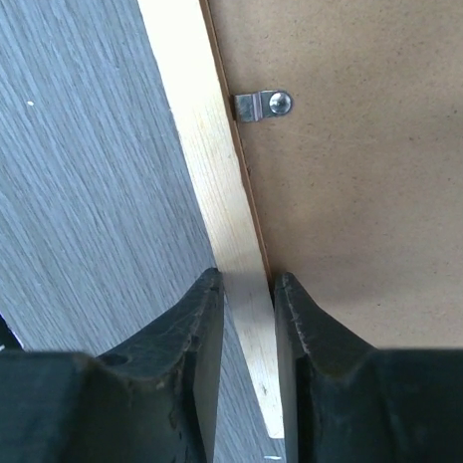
How far are you from the small metal clip at x=267, y=104? Measure from the fingertips.
2.4 in.
